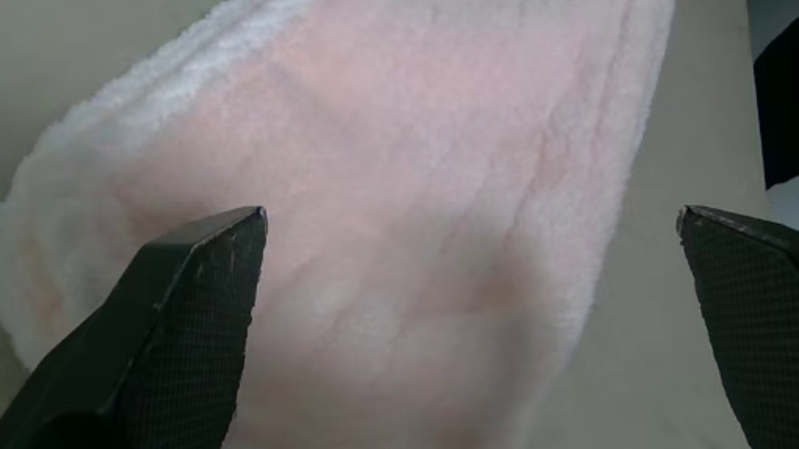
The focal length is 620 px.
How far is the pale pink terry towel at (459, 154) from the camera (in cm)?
16.3
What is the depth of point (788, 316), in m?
0.073
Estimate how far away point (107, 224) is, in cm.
11.3
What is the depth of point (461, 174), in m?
0.151
